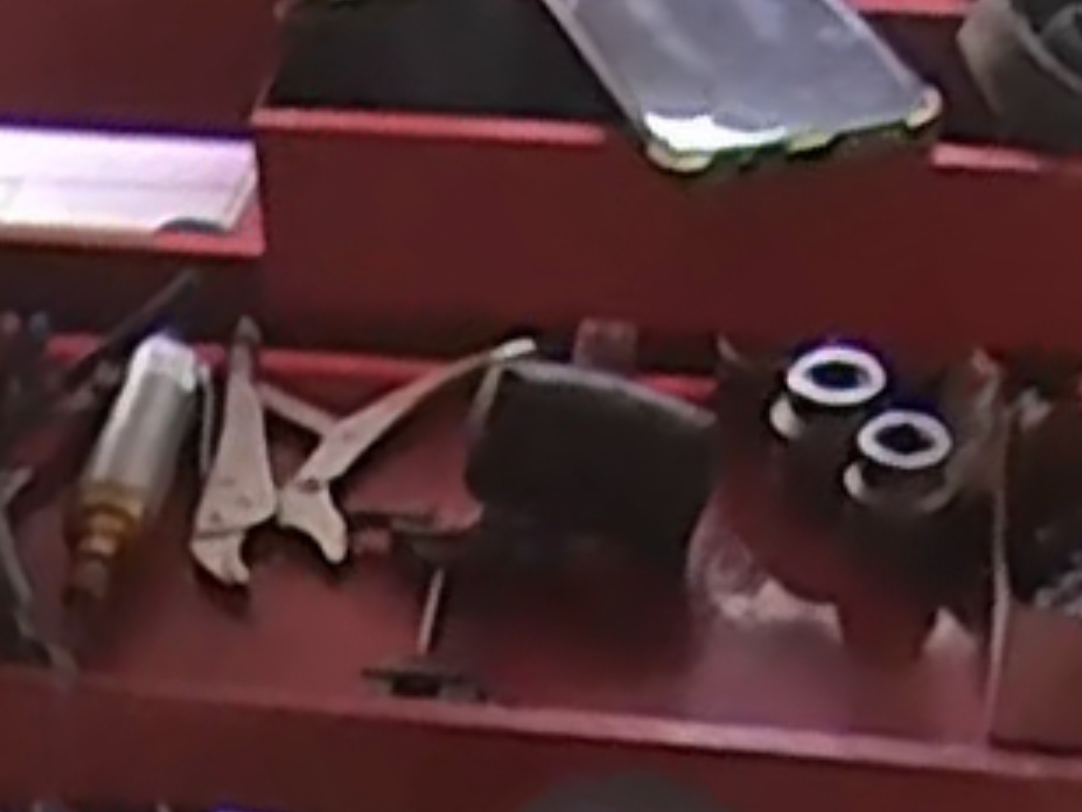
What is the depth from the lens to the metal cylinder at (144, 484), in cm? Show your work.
Edges: (184, 343), (73, 603)
True size across the view ≈ 12.9 cm
Apparent size = √((184 - 73)² + (603 - 343)²) = 283 px
Focal length ≈ 2240 px
Depth = focal length × true size / apparent size = 2240 × 12.9 / 283 = 102.1 cm
